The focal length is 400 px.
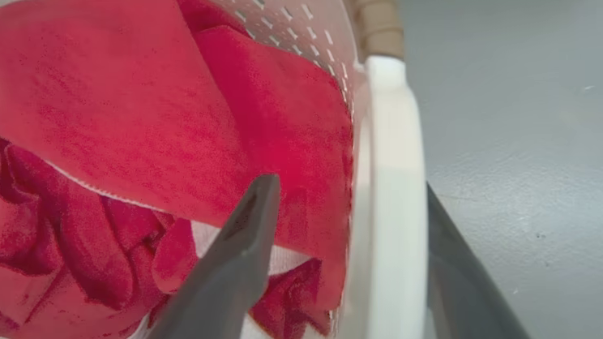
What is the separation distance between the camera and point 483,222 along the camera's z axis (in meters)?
0.210

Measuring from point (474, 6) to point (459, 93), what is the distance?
2.09 inches

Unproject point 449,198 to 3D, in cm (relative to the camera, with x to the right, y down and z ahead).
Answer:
(8.3, 1.6, 21.7)

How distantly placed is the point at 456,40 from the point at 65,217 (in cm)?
21.7

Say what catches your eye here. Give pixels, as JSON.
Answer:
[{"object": "handle", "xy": [387, 217]}]

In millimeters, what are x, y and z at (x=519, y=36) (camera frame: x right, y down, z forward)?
(124, -76, 215)

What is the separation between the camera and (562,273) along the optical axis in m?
0.193

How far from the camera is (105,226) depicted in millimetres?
178

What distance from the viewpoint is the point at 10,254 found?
0.172 m

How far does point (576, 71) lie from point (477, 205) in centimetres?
9.3

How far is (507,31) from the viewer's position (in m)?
0.218

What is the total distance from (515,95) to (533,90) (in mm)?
10

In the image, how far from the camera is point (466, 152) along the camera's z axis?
21.7cm

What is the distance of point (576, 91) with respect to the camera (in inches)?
7.96

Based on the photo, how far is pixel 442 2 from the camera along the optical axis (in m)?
0.230
